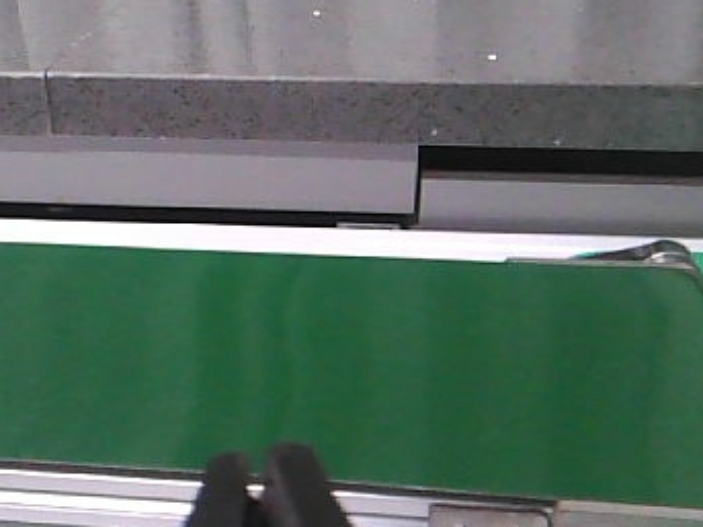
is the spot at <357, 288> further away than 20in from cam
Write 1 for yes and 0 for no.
0
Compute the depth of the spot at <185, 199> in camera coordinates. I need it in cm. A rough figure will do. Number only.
63
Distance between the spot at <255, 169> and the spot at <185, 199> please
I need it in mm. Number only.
50
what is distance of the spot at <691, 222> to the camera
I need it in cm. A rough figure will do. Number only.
62
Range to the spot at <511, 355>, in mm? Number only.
367
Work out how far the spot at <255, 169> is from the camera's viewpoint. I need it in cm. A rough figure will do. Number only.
62
